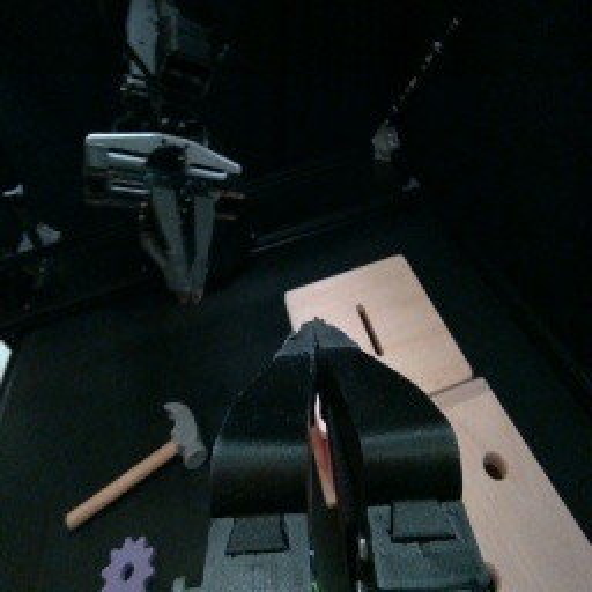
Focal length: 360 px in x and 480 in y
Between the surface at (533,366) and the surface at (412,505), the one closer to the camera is the surface at (412,505).
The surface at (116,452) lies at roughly 456 mm from the camera.
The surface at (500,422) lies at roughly 284 mm from the camera.
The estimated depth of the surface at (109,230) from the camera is 764 mm.
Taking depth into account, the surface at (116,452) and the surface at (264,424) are 453 mm apart.
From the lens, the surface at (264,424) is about 80 mm away.
